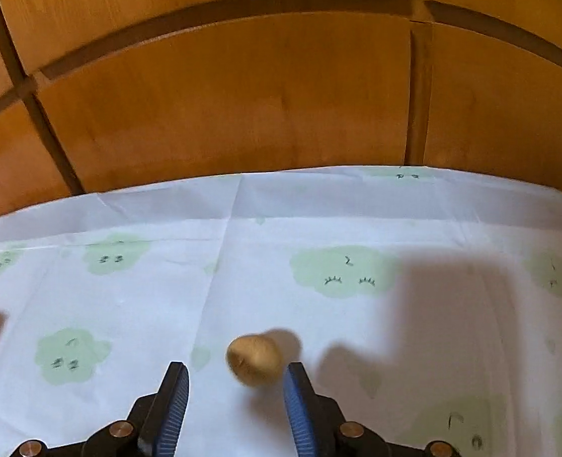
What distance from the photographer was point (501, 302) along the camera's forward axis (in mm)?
164

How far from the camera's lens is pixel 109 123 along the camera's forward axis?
275 mm

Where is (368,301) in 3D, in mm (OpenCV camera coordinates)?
(52, 41, 176)

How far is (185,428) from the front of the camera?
12.5cm

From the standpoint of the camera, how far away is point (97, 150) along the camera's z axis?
0.295 meters

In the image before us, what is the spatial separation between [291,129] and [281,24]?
99 mm

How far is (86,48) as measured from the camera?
0.716 ft

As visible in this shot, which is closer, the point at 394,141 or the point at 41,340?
the point at 41,340

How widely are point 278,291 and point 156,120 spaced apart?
0.209 meters

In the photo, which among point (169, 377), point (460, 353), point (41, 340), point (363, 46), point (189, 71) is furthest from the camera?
point (189, 71)

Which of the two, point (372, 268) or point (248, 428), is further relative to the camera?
point (372, 268)

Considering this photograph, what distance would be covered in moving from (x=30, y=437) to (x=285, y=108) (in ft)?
1.049

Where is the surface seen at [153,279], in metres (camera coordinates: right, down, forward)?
(-0.089, 0.034, 0.201)

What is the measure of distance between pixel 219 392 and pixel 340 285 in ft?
0.313

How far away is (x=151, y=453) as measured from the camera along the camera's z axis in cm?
5.5

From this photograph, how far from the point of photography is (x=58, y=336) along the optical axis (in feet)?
0.551

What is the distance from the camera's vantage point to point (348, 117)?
0.870 feet

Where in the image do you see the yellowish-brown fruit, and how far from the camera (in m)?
(255, 357), 0.136 m
